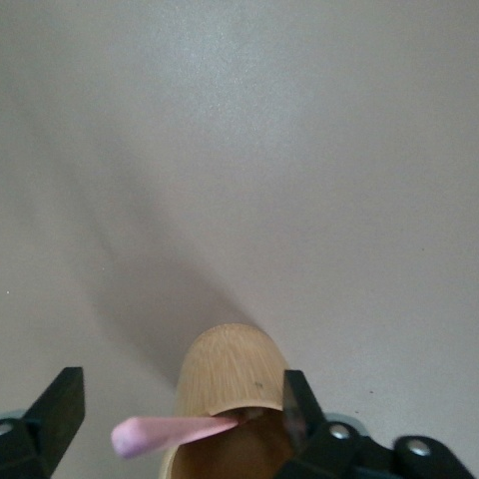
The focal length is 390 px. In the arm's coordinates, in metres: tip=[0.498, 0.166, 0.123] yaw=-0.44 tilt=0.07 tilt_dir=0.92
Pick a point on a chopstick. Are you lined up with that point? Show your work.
Chopstick: at (174, 432)
Where the gripper would land: (186, 381)
Gap right in the image ≈ -0.002 m
Gap up in the image ≈ 0.004 m
Image right, in the arm's axes = (cos(yaw), sin(yaw)) = (cos(-0.44), sin(-0.44)) = (0.905, -0.426)
Image up, in the arm's axes = (-sin(yaw), cos(yaw)) = (0.426, 0.905)
Move = gap right * image right + gap up * image up = -0.002 * (0.905, -0.426) + 0.004 * (0.426, 0.905) = (0.000, 0.004) m
New position = tip + move = (0.498, 0.166) + (0.000, 0.004) = (0.498, 0.170) m
Distance to move = sqrt(0.000^2 + 0.004^2) = 0.004 m
Lined up (within 0.02 m)? 0.004 < 0.02, so yes
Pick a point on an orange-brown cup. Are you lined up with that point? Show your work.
Orange-brown cup: at (230, 368)
Where the gripper would land: (186, 381)
Gap right in the image ≈ 0.021 m
Gap up in the image ≈ -0.010 m (as if seen from straight overhead; perspective puts the point's pixel above the landing spot)
Image right, in the arm's axes = (cos(yaw), sin(yaw)) = (cos(-0.44), sin(-0.44)) = (0.905, -0.426)
Image up, in the arm's axes = (-sin(yaw), cos(yaw)) = (0.426, 0.905)
Move = gap right * image right + gap up * image up = 0.021 * (0.905, -0.426) + (-0.010) * (0.426, 0.905) = (0.015, -0.018) m
New position = tip + move = (0.498, 0.166) + (0.015, -0.018) = (0.513, 0.148) m
Distance to move = sqrt(0.015^2 + (-0.018)^2) = 0.023 m
Lined up (within 0.02 m)? 0.023 >= 0.02, so no
